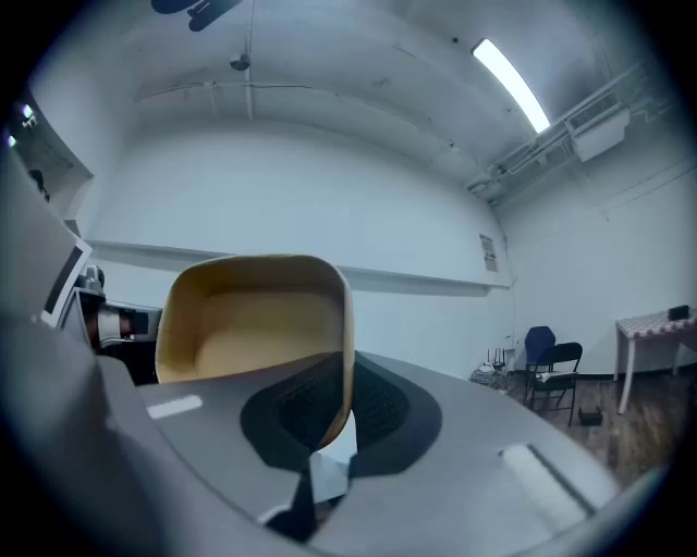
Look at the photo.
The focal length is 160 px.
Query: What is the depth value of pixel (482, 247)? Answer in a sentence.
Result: The range from the camera to pixel (482, 247) is 1.97 m.
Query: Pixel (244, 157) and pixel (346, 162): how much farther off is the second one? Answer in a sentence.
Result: The additional distance from the camera to pixel (346, 162), beyond pixel (244, 157), is 0.33 m.
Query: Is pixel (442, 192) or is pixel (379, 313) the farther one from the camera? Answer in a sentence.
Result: Ranking pixel (442, 192) and pixel (379, 313) by depth, the farther comes out as pixel (442, 192).
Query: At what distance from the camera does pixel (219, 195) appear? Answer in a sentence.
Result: From the lens, pixel (219, 195) is about 1.05 m away.
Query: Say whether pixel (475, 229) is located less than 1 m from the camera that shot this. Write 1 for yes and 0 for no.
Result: 0
